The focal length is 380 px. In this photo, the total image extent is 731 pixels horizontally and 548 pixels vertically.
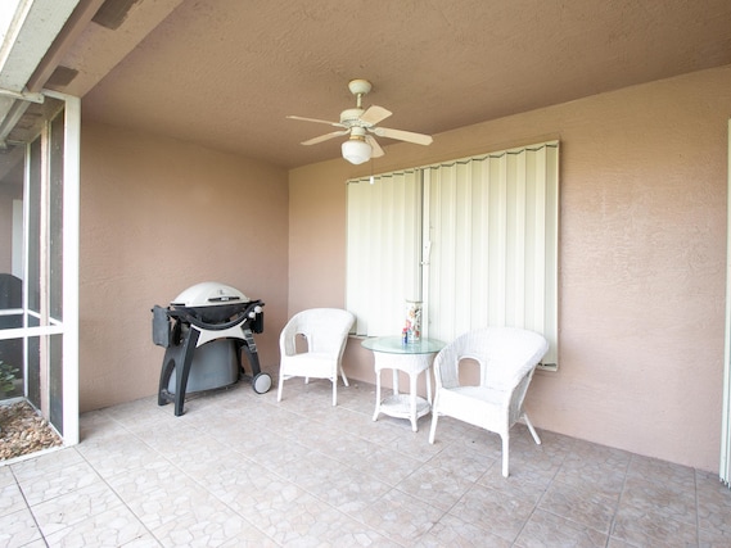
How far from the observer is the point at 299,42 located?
87.7 inches

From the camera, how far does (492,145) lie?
3299 mm

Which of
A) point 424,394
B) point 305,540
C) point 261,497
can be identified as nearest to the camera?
point 305,540

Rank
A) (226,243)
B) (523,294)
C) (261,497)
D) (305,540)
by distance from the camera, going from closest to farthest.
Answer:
(305,540) → (261,497) → (523,294) → (226,243)

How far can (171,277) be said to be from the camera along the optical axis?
4034 mm

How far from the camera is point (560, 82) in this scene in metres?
2.60

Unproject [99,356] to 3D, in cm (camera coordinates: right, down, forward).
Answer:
(-245, 76, 360)

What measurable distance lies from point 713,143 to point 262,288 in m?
4.44

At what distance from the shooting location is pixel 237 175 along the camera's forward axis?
4.55 m

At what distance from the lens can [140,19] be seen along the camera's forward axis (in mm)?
1885

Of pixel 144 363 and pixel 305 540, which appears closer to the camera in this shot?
pixel 305 540

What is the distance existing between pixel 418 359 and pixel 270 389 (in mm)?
1823

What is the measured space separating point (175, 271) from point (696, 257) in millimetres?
4495

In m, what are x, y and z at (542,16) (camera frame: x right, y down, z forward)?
(0.92, -1.34, 1.93)

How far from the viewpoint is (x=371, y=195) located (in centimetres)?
415

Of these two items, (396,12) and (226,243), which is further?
(226,243)

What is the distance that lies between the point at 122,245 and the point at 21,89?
4.97 feet

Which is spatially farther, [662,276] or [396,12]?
[662,276]

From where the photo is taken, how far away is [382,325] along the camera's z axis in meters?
4.03

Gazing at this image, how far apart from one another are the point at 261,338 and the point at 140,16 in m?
3.64

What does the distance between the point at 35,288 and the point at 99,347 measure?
0.74m

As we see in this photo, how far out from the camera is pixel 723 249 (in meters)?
2.34

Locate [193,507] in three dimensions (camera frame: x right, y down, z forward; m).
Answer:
(-0.95, 1.29, 2.13)
